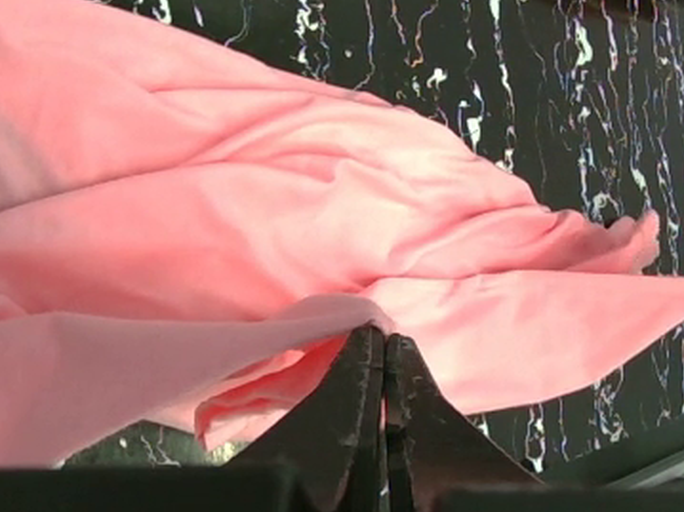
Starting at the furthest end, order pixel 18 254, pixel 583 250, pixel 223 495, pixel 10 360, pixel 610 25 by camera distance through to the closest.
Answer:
pixel 610 25 → pixel 583 250 → pixel 18 254 → pixel 10 360 → pixel 223 495

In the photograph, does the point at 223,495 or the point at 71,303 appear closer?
the point at 223,495

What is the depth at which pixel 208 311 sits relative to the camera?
1.188 ft

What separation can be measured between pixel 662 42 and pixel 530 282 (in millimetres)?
398

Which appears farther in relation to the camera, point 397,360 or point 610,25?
point 610,25

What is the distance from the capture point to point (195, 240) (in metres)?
0.36

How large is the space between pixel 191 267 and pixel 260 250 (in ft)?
0.13

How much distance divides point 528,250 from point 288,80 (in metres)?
0.22

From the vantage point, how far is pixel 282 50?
1.382 feet

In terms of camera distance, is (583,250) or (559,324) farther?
(583,250)

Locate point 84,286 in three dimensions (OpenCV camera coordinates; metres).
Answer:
(-0.108, 0.013, 0.321)

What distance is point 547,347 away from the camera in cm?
50.5

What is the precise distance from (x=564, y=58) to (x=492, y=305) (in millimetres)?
258

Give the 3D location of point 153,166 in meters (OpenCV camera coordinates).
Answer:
(-0.087, -0.041, 0.351)

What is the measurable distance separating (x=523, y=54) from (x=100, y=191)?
37.5 cm

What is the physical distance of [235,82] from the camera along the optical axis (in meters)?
0.38

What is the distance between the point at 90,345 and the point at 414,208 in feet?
0.81

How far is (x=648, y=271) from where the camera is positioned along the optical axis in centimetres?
68.0

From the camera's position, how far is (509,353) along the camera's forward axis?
1.599 feet

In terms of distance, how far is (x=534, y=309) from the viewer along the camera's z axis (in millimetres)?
500

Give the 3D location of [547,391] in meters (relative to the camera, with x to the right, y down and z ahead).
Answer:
(0.143, 0.094, 0.508)

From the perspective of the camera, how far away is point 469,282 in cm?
47.7

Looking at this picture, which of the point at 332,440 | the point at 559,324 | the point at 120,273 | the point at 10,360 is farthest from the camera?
the point at 559,324
